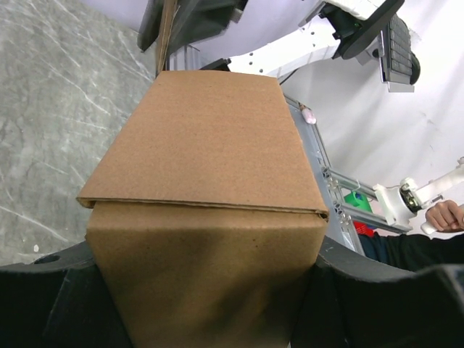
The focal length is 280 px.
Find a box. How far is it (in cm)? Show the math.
Position in the image: (206, 226)
Endpoints: (93, 209), (325, 209)
Span in the image = 325 - 93 = 232 px
True span ≈ 5.4 cm
Depth = focal length * true span / span in the image = 280 * 5.4 / 232 = 6.5 cm
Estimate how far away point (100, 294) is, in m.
0.061
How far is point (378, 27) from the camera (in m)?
0.470
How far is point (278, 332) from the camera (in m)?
0.091
